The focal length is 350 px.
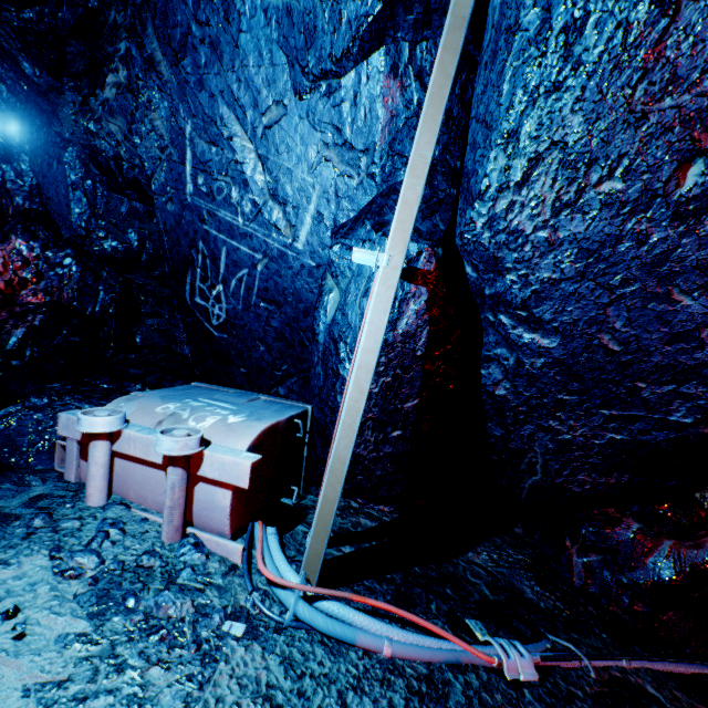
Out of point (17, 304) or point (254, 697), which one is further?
point (17, 304)

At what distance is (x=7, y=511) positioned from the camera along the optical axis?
215 centimetres

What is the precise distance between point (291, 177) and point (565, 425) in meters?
2.72

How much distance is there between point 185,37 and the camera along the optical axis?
8.52ft

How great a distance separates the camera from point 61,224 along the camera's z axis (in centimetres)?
551

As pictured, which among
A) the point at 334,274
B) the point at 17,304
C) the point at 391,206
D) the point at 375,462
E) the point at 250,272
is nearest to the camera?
the point at 391,206

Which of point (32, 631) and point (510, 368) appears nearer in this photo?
point (32, 631)

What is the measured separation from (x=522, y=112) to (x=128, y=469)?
120 inches

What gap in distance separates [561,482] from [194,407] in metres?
2.84

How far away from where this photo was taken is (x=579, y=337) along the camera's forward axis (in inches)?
75.5

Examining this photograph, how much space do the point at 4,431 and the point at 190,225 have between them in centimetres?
238

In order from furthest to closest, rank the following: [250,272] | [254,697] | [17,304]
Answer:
[17,304]
[250,272]
[254,697]

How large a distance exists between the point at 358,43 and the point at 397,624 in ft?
11.1

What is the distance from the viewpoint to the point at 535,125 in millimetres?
1437

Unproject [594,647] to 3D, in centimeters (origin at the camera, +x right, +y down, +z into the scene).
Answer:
(153, 186, 224)

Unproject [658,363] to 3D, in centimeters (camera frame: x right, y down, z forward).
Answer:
(153, 5, 178)

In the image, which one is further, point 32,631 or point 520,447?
point 520,447

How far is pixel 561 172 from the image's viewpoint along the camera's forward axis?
148 cm

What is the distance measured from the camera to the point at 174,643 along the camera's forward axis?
60.4 inches

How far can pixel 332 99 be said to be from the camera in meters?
2.42

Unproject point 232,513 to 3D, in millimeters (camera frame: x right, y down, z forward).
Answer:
(-777, 1026, 2271)

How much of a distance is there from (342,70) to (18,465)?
3.70 metres

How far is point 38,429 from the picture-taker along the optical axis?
119 inches
